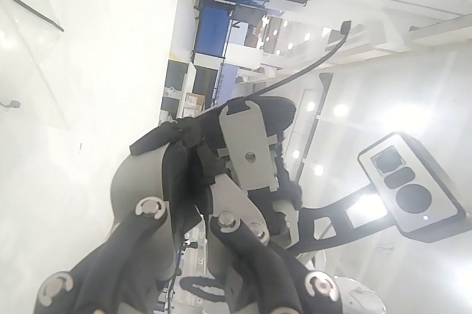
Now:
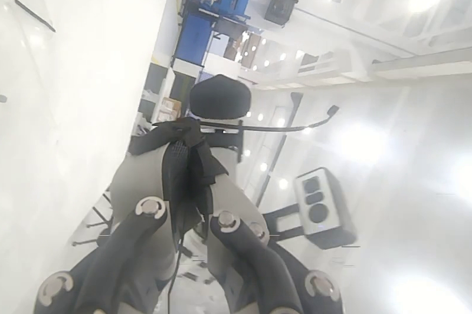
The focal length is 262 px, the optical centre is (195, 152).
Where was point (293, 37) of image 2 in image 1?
[317, 15]
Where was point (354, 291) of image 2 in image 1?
[408, 280]
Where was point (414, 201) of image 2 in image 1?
[471, 177]
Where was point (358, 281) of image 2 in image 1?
[411, 268]
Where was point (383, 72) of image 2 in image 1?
[423, 38]
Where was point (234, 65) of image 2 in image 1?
[256, 52]
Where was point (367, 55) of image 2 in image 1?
[403, 23]
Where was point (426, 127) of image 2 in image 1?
out of view
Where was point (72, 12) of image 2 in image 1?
[79, 8]
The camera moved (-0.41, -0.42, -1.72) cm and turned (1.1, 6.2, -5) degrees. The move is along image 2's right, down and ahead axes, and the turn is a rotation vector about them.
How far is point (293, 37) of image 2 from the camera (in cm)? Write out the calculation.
Match in image 1: (317, 15)
Lens distortion: small
Without the rotation = (317, 15) rotated by (-1.1, -6.2, 5) degrees = (294, 37)
Parallax in x = 294 − 293 = 1 px, too small to triangulate
Depth by eye ≈ 541.6 cm
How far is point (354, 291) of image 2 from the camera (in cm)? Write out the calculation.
Match in image 1: (408, 280)
Lens distortion: small
Without the rotation = (408, 280) rotated by (-1.1, -6.2, 5) degrees = (355, 292)
Parallax in x = 355 − 354 = 1 px, too small to triangulate
Depth by eye ≈ 472.0 cm
